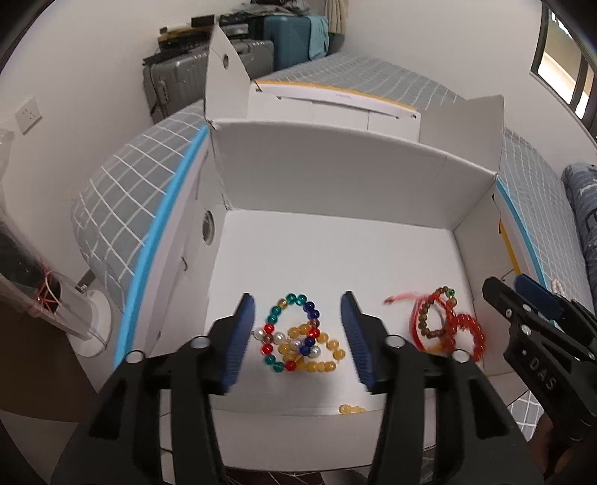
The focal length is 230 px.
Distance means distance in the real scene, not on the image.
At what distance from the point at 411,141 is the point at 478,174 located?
0.351 ft

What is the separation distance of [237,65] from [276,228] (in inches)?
9.16

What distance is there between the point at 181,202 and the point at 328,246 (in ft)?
0.546

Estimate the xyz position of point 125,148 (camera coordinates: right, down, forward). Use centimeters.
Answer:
(-34.5, -19.5, 33.7)

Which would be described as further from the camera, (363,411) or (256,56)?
(256,56)

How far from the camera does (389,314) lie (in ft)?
0.716

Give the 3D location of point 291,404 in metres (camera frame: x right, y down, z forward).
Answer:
(-0.005, 0.141, 0.168)

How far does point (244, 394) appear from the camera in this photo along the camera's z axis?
0.169m

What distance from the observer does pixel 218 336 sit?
0.262 ft

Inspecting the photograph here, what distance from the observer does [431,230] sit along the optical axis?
286mm

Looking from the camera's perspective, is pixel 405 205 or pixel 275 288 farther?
pixel 405 205

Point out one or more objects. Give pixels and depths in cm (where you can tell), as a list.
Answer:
- multicoloured bead bracelet (295,332)
- open white cardboard box (336,179): 23.0 cm
- red bead bracelet (468,325)

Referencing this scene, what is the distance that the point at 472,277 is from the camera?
0.240 m

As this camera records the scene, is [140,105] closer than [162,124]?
No

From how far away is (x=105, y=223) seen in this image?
251 millimetres

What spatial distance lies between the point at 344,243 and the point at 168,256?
19.0 centimetres

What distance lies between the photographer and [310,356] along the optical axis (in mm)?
189

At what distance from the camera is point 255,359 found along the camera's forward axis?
187 millimetres
